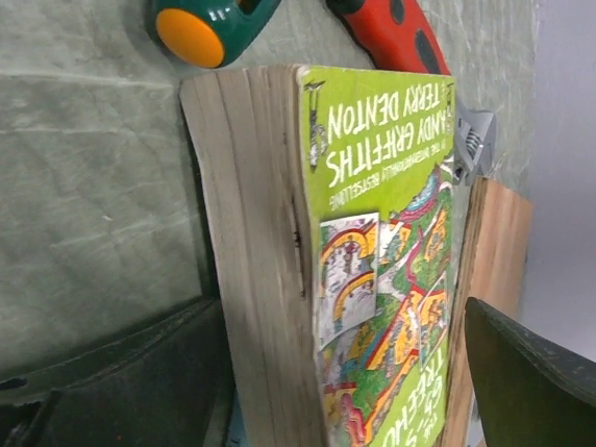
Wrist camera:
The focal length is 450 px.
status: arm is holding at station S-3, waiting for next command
<question>Could you tell me how far to the left or right the green-orange tool handle at x=205, y=21 is from the fingers? I need it in cm.</question>
<answer>Compared with the fingertips, the green-orange tool handle at x=205, y=21 sits off to the side by 3 centimetres left.</answer>
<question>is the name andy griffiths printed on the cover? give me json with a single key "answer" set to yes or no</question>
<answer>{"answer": "yes"}</answer>
<question>How far must the jaws travel forward to reach the level of the paperback at x=372, y=240? I need it in cm.</question>
<answer>The paperback at x=372, y=240 lies ahead of the gripper tips, along the gripper axis, by 2 centimetres.</answer>
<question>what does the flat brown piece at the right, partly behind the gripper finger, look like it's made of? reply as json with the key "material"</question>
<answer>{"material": "wood"}</answer>
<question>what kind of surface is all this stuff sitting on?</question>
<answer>it's all sitting on a smooth grey surface with some faint marks on it.</answer>
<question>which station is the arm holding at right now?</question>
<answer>the arm is holding at station S-3.</answer>
